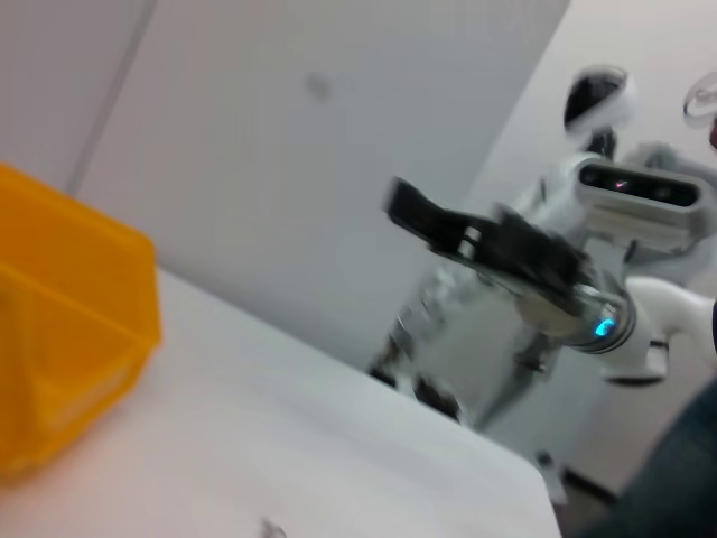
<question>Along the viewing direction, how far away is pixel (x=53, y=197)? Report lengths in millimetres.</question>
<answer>It's 419 mm away.</answer>
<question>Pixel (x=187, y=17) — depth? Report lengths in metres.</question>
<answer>Roughly 0.72 m.</answer>
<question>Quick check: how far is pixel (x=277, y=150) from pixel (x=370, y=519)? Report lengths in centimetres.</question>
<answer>The distance is about 42 cm.</answer>
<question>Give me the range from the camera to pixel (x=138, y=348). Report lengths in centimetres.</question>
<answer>About 42 cm from the camera.</answer>
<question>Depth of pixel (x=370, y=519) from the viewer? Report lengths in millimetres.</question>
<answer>The camera is 464 mm from pixel (x=370, y=519).</answer>
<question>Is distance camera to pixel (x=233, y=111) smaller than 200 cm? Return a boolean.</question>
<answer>true</answer>
